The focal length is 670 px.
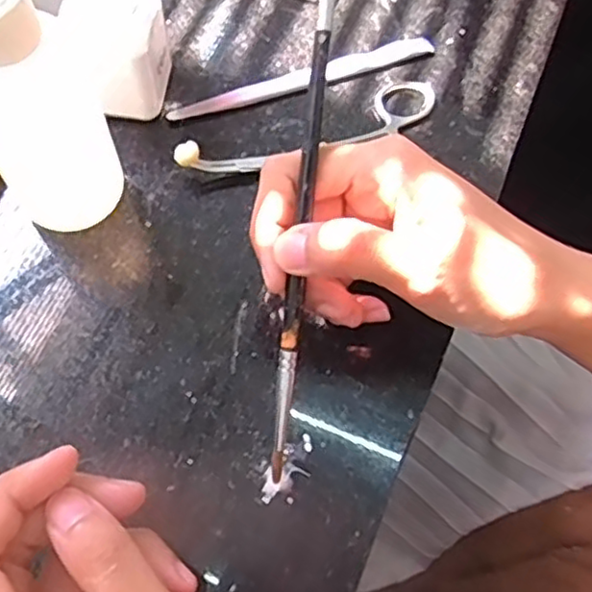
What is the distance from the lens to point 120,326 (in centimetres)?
28.2

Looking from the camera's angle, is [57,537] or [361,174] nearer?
[57,537]

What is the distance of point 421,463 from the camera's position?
502 millimetres

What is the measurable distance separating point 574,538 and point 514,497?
0.045 m

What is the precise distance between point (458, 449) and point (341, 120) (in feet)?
0.884

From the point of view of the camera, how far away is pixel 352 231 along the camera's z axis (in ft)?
0.724

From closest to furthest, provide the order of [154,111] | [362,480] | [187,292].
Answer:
[362,480], [187,292], [154,111]

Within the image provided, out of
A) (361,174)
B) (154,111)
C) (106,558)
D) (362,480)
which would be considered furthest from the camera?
(154,111)

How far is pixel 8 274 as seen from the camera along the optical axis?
29.0 cm

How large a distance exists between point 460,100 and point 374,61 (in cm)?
4.9

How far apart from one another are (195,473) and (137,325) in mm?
66

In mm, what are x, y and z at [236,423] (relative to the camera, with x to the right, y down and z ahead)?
(-24, 51, 269)

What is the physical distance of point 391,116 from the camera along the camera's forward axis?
0.329 metres

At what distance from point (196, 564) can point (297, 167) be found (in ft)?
0.487

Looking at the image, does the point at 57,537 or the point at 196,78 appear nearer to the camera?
the point at 57,537

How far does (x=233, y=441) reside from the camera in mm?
266

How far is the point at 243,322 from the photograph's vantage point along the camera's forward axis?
28.6cm

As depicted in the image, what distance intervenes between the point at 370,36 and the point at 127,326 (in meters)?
0.199

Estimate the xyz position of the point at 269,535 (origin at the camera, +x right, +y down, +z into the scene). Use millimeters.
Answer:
(-10, 89, 253)

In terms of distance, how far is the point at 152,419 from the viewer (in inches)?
10.55

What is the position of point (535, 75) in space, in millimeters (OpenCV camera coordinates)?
(124, -114, 347)

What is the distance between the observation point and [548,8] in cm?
36.7

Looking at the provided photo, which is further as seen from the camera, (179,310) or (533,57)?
(533,57)
